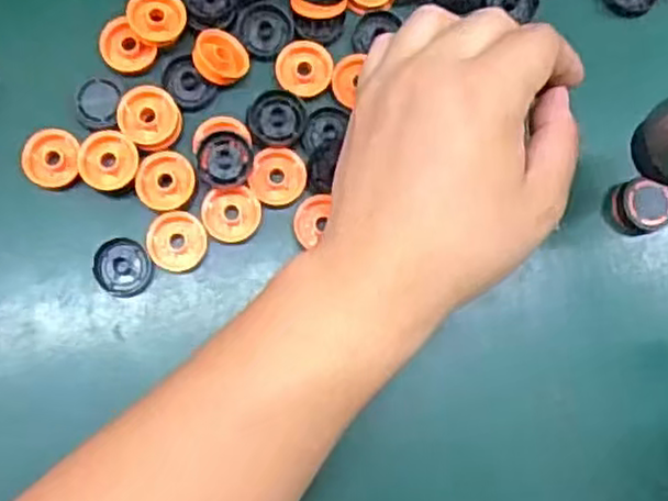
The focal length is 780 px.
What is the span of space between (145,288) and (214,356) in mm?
69

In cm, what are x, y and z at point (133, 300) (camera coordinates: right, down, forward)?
(-8.9, 2.2, 34.3)

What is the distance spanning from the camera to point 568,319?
0.37 m

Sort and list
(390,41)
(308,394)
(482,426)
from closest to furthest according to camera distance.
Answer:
1. (308,394)
2. (390,41)
3. (482,426)

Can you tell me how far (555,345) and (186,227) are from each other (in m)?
0.17

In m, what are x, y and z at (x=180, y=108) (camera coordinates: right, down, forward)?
(-0.069, -0.065, 0.351)

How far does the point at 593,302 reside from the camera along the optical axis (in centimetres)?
36.9

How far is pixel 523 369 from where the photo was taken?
360 mm

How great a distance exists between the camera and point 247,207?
0.35 m

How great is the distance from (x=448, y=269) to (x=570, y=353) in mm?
106

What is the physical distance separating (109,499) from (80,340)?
0.09 m

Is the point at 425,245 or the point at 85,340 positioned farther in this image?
the point at 85,340

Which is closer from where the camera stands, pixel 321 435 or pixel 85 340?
pixel 321 435

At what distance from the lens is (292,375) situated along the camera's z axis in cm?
28.3

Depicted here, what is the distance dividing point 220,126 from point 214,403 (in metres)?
0.13

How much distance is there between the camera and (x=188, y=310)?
343 mm

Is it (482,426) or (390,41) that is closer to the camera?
(390,41)

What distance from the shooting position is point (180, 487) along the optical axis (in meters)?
0.27

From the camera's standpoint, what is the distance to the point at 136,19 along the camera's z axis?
0.35m

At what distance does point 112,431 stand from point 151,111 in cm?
13.9

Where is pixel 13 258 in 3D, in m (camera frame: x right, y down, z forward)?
(-0.141, 0.004, 0.337)

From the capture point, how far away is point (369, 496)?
340 millimetres

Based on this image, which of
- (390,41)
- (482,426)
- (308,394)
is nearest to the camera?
(308,394)
